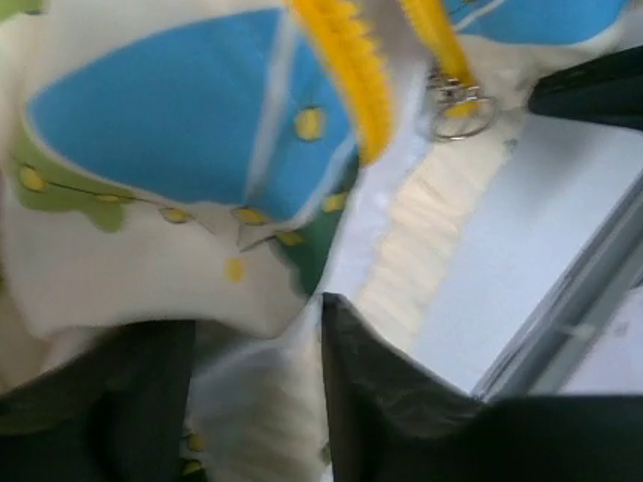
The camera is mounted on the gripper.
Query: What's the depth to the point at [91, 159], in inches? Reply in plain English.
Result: The depth is 4.2 in.
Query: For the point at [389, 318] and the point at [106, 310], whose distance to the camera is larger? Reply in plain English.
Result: That would be the point at [389, 318].
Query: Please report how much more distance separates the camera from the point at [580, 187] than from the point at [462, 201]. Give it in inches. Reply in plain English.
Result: About 1.8 in further away.
